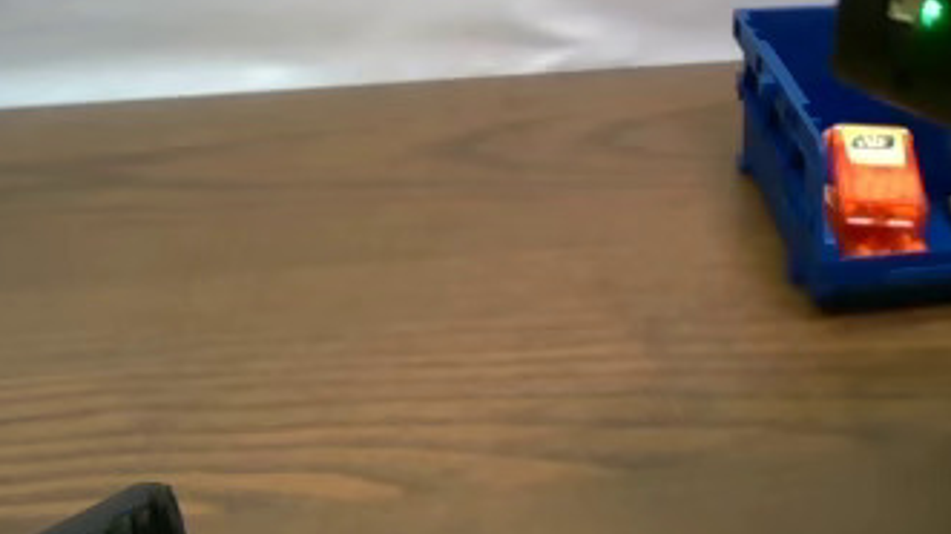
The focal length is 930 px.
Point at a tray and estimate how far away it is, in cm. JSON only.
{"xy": [788, 144], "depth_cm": 41.9}
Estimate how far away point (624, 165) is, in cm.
52.1
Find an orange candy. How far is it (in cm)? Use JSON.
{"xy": [874, 182], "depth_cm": 40.8}
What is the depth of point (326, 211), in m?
0.49
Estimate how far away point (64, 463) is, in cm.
33.9
